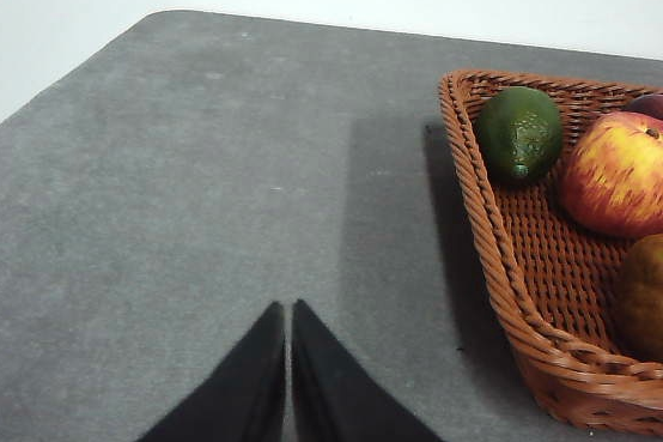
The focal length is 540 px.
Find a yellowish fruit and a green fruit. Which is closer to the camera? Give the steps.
Yellowish fruit: pixel (643, 296), depth ≈ 24.8 cm
Green fruit: pixel (519, 132), depth ≈ 35.5 cm
Comparison: 24.8 < 35.5
Closer to the camera: yellowish fruit
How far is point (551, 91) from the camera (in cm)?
40.8
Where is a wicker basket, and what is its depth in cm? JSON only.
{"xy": [502, 246], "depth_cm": 23.9}
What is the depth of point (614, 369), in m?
0.190
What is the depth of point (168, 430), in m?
0.075
